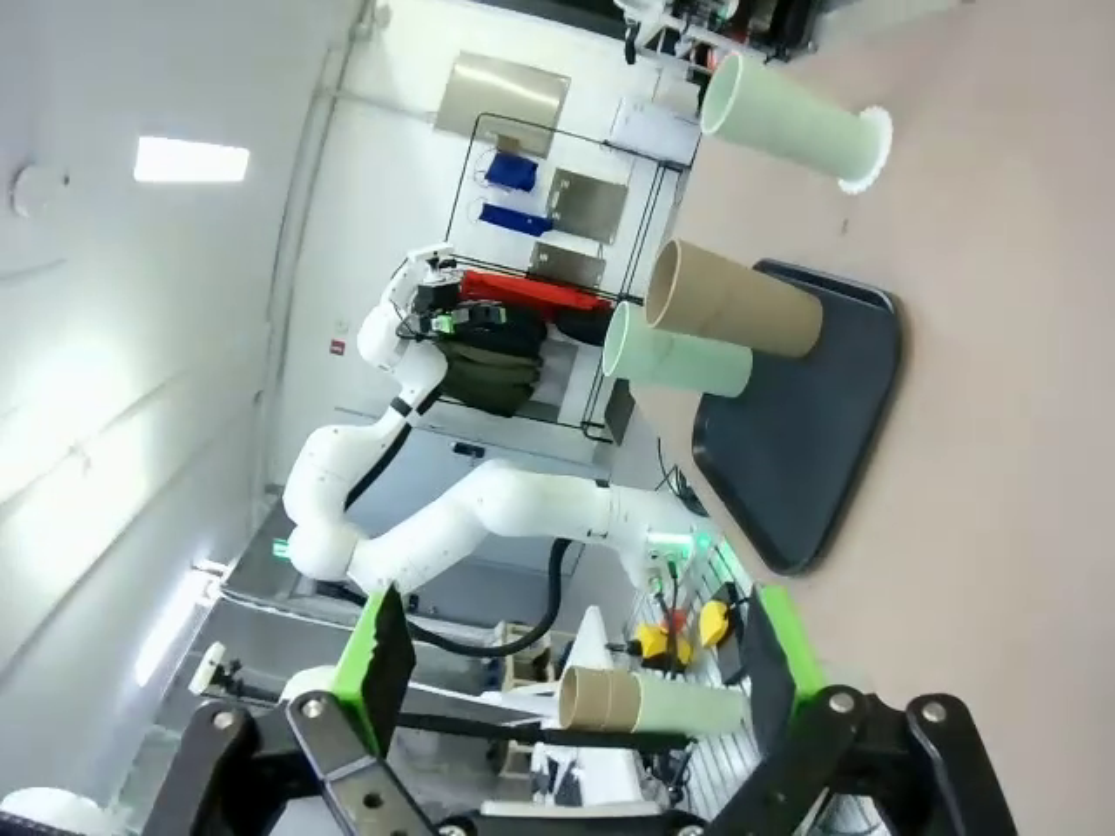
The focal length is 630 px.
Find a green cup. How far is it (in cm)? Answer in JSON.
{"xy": [640, 352], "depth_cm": 66.0}
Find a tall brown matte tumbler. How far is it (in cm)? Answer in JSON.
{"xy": [702, 295], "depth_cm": 53.0}
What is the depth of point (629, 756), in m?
1.00
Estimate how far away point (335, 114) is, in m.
3.81
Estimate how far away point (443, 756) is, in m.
3.31
